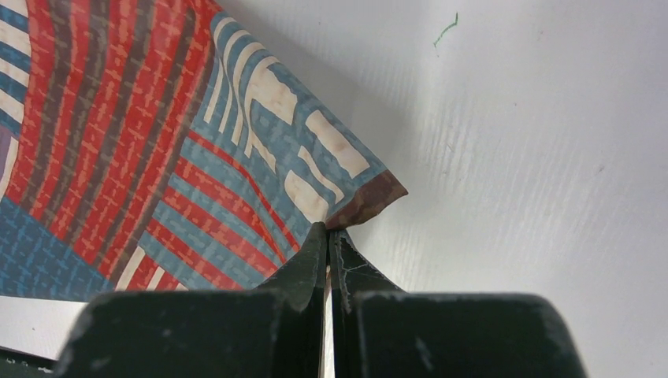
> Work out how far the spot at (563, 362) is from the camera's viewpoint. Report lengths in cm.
3.0 cm
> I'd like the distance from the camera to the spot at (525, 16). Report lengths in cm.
15.6 cm
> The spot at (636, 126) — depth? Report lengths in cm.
16.4 cm
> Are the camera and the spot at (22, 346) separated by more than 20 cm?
yes
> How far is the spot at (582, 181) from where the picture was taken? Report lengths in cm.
17.6 cm
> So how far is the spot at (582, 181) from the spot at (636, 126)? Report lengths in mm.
34 mm
